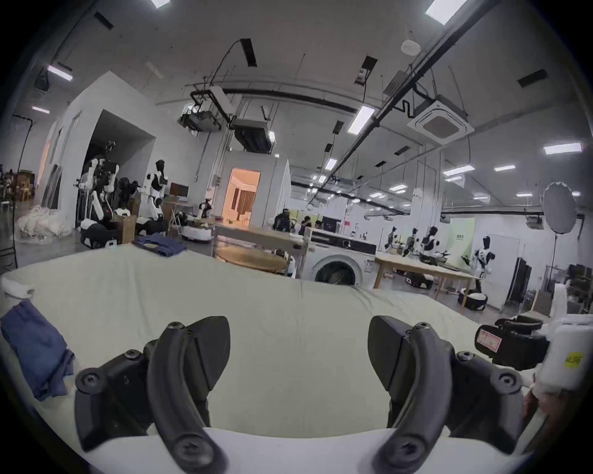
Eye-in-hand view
### Estimate depth: the surface at [316, 108]. Give it in centimetres. Digits only.
535

### The surface at [422, 140] is how far from the surface at [190, 170] in centimetres? Digits only.
876

### Estimate depth: the surface at [355, 328]. Give it in centimetres. Digits only.
53

### What's the camera's distance to the surface at [203, 286] in centimetres? Digits only.
58

